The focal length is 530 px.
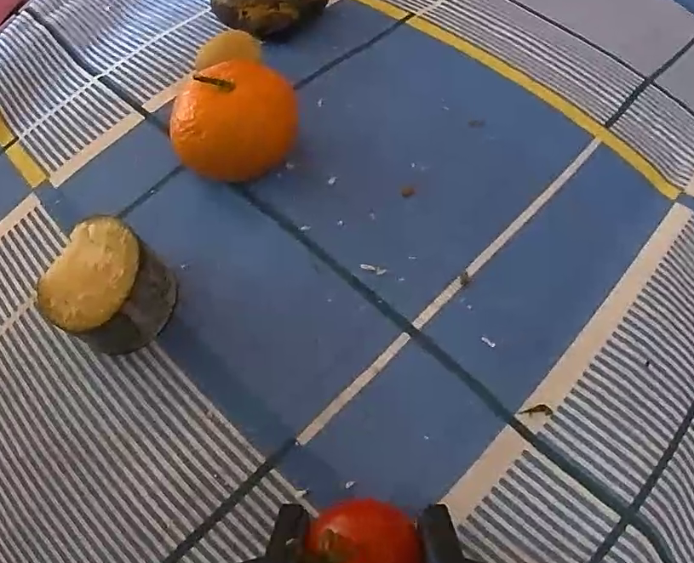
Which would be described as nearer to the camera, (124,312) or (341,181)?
(124,312)

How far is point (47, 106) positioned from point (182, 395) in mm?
153

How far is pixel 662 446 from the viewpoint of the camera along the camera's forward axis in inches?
4.79

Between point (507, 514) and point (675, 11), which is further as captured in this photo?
point (675, 11)

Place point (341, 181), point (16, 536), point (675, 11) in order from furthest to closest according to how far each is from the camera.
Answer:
point (675, 11) → point (341, 181) → point (16, 536)

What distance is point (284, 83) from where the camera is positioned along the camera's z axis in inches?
6.07

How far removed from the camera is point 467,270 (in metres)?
0.151

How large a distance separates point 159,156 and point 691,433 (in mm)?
194

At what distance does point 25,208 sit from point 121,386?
0.284ft

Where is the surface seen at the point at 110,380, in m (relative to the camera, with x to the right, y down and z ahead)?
(-0.068, 0.026, 0.137)

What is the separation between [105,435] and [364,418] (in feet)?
0.237

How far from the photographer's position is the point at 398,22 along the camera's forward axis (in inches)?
8.19

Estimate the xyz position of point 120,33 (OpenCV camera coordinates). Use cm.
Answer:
(-10.6, -12.4, 21.5)

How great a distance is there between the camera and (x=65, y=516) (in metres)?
0.118

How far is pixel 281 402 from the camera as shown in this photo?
0.134 meters

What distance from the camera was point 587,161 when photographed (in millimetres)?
170

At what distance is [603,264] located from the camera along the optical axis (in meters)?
0.150

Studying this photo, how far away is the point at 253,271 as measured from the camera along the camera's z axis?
0.152 metres

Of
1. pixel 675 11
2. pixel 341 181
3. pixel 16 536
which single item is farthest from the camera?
pixel 675 11

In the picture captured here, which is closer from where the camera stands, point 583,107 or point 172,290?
point 172,290

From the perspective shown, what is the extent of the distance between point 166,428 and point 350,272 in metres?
0.068

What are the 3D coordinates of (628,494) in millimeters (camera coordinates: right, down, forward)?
(75, 54, 116)

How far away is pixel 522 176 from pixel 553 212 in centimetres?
1.6
